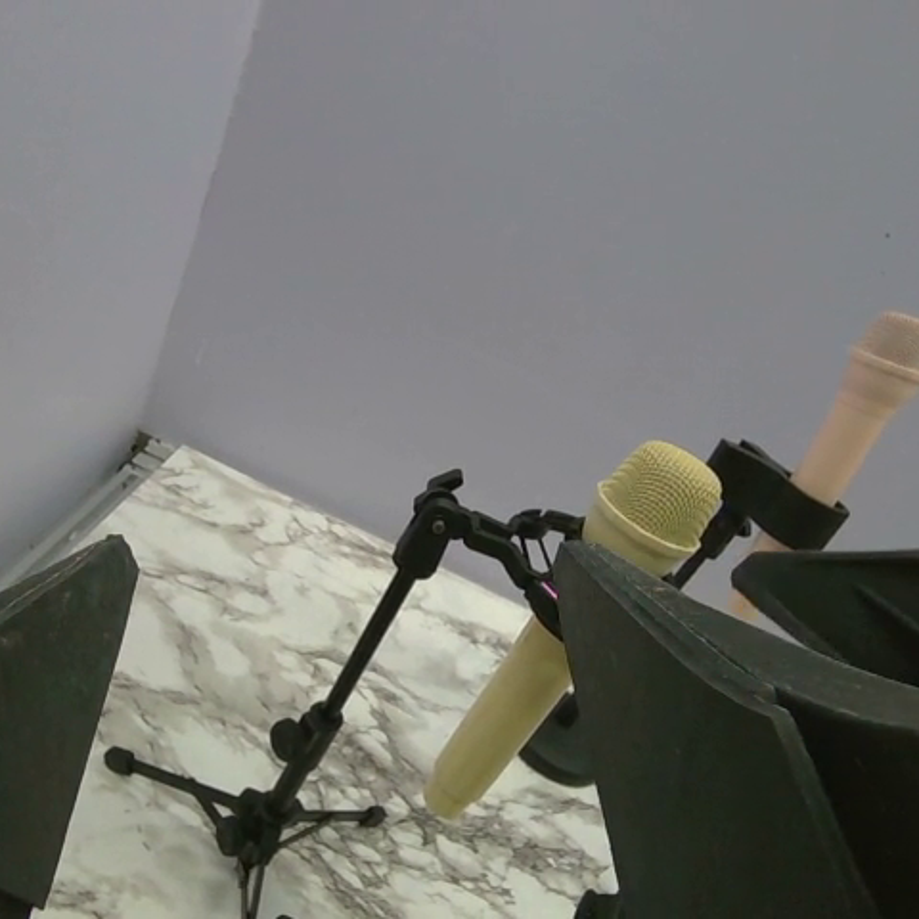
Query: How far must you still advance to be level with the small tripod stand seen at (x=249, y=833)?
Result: 3.4 centimeters.
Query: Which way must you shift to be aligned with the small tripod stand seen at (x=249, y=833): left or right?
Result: Left.
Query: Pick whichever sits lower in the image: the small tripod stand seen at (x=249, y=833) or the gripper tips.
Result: The small tripod stand seen at (x=249, y=833).
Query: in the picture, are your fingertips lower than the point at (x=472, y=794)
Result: No.
